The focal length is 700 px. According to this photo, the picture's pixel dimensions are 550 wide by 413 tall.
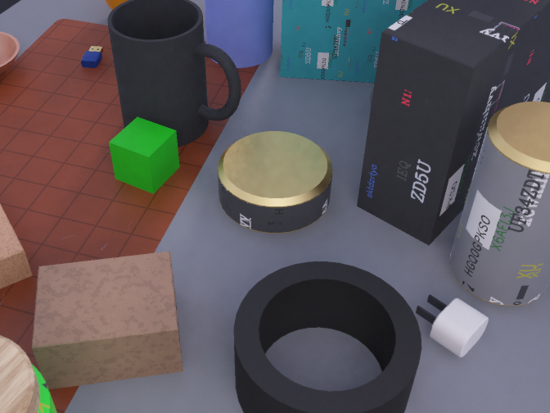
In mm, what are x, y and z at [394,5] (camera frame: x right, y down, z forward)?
(101, -171, 599)

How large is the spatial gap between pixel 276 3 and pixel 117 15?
0.26m

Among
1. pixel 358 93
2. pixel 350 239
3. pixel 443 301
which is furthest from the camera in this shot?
pixel 358 93

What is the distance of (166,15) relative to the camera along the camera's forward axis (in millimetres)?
571

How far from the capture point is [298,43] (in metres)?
0.63

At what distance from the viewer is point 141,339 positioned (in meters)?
0.39

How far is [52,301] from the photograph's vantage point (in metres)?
0.40

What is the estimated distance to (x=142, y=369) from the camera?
0.41 metres

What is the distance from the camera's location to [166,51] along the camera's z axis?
0.52 meters

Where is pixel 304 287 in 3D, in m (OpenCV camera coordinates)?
(0.018, 0.048, 0.420)

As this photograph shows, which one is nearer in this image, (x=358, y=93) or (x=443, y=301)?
(x=443, y=301)

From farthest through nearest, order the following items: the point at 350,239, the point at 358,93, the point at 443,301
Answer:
the point at 358,93
the point at 350,239
the point at 443,301

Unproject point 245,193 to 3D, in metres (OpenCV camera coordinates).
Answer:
(-0.021, -0.009, 0.490)

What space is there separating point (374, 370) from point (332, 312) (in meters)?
0.04

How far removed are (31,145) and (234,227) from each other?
0.649 ft

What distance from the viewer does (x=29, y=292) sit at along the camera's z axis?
0.46 metres

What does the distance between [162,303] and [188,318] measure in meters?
0.05

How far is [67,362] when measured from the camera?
0.40m

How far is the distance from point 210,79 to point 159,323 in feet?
1.05

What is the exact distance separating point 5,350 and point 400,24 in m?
0.30

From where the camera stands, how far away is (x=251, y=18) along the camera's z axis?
636 millimetres
